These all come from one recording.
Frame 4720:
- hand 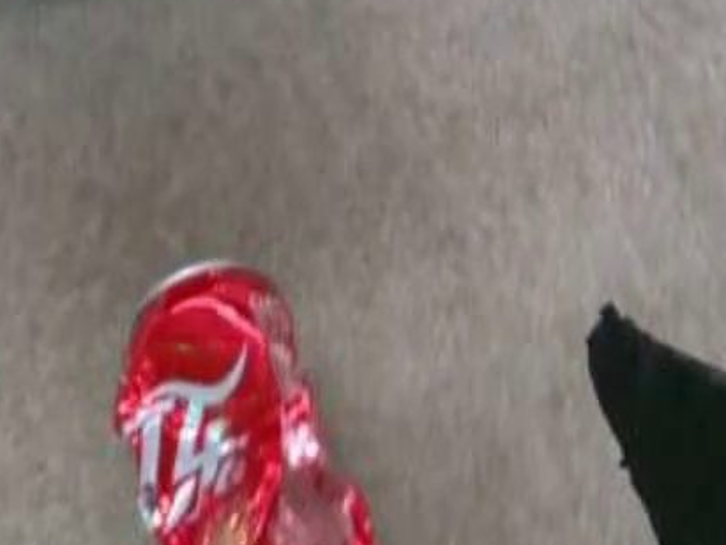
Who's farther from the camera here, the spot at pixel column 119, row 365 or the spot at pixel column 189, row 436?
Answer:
the spot at pixel column 119, row 365
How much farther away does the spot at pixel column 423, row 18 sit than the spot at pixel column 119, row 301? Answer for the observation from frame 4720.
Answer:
59 mm
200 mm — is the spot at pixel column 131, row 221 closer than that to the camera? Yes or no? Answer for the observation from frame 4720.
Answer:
no
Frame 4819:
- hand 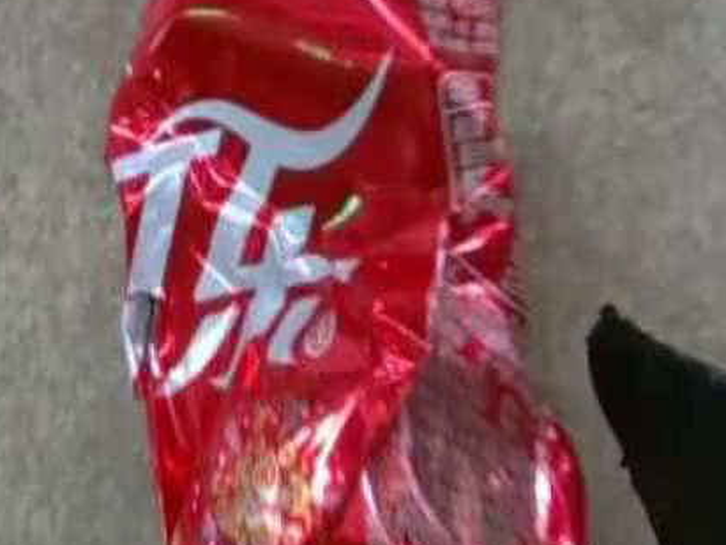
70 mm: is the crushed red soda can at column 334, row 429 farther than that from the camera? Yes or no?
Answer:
yes
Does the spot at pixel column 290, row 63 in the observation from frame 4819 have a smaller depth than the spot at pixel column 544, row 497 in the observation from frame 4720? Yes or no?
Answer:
yes
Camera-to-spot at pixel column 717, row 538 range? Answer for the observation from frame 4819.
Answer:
107 mm
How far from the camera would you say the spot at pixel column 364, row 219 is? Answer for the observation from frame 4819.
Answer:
117 mm
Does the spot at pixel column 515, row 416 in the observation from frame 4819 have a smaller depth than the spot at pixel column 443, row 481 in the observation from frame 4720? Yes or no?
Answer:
yes
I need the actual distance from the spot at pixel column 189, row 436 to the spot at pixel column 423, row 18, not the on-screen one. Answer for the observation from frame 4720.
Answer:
186 mm
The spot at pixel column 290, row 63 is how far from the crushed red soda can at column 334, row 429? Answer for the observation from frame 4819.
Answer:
39 mm
